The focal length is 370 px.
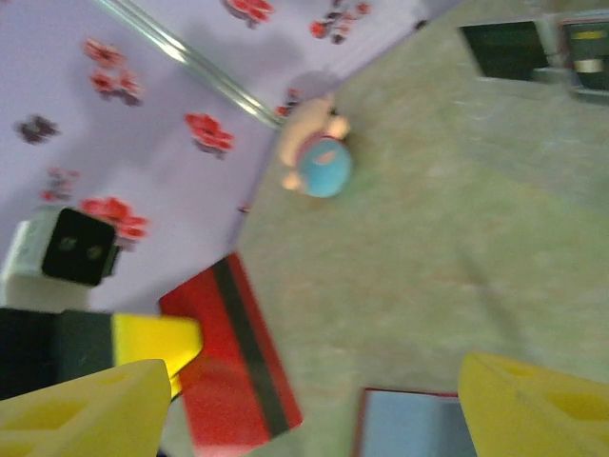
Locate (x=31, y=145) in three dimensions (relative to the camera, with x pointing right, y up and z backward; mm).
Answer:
(-459, 140, -611)

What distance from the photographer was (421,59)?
0.54m

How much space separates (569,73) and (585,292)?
5.77 inches

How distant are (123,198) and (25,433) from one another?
696 millimetres

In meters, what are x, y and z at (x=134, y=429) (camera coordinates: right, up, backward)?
(-0.036, -0.042, -0.077)

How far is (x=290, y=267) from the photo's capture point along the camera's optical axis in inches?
21.57

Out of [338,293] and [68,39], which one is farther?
[68,39]

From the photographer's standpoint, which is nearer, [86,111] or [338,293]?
[338,293]

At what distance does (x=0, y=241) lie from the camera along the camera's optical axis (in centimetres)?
56.5

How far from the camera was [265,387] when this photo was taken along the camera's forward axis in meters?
0.16

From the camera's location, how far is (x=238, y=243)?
756 mm

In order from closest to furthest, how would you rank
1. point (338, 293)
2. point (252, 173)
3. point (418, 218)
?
point (418, 218) → point (338, 293) → point (252, 173)

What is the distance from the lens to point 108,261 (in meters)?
0.23

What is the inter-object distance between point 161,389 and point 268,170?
0.75m

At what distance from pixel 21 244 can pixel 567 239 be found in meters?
0.35

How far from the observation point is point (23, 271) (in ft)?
0.65

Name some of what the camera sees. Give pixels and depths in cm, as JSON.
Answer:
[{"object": "red card", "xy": [233, 366], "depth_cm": 16.5}]

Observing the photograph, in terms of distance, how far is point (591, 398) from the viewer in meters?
0.07
